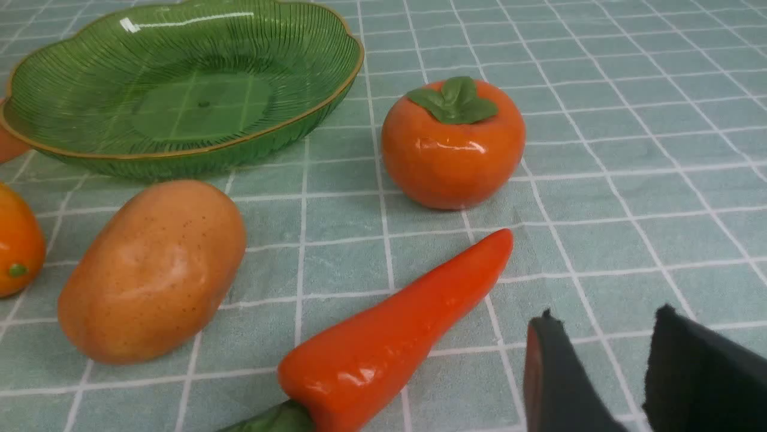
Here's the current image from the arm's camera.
Which is the closer of the two, the persimmon or the pepper? Answer: The pepper
In this image, is the persimmon narrower than 12 centimeters? Answer: Yes
